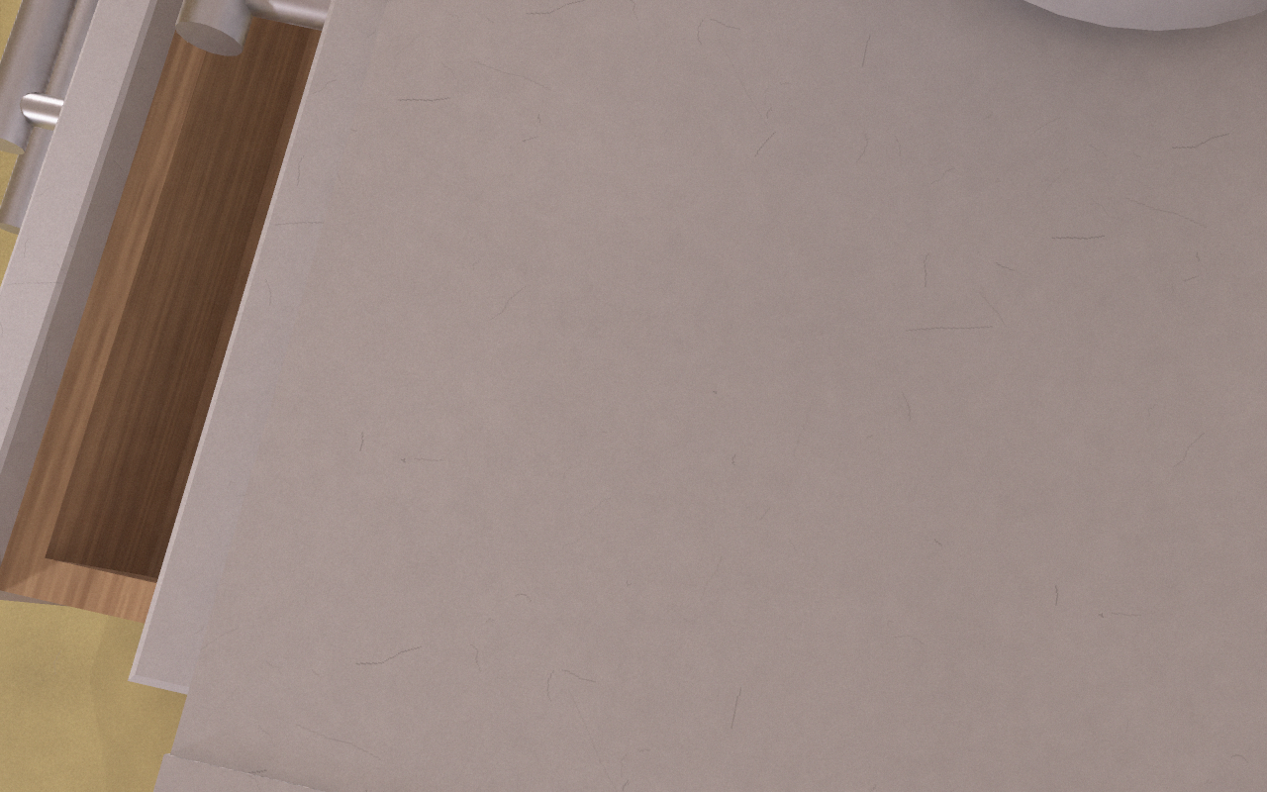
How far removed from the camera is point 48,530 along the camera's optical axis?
24.8cm

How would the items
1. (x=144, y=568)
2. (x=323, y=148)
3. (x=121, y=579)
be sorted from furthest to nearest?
(x=144, y=568), (x=121, y=579), (x=323, y=148)

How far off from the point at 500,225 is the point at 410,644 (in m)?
0.051

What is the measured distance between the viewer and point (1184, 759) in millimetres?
138

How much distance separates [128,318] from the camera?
10.26 inches

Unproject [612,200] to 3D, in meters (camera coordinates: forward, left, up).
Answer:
(0.151, 0.003, 0.024)

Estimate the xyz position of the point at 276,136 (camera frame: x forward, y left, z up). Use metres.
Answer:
(0.322, 0.093, 0.068)

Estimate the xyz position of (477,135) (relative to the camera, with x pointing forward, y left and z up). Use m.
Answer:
(0.152, 0.019, 0.032)

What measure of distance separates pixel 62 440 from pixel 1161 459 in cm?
20.7

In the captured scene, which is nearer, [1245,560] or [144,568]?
[1245,560]

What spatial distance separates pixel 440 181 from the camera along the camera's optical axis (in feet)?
0.495

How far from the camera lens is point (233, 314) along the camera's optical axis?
1.029 ft

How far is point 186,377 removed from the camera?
0.298m

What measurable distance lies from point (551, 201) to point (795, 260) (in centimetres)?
3.0

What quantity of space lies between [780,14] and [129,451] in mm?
187

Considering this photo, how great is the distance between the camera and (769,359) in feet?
0.481

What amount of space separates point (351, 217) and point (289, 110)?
19.2cm

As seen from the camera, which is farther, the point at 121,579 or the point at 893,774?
the point at 121,579

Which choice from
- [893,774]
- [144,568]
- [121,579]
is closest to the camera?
[893,774]

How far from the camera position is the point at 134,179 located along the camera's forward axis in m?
0.264

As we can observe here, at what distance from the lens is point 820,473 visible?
144 millimetres

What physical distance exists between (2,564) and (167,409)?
0.056m
